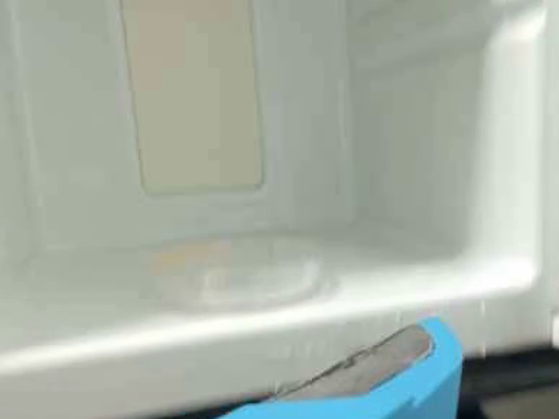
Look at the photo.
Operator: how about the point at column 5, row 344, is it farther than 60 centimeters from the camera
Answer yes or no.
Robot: No.
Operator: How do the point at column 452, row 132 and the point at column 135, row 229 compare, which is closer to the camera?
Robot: point at column 452, row 132
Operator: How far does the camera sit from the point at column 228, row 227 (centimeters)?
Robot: 54.9
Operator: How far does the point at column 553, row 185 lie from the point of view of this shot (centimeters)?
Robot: 32.9
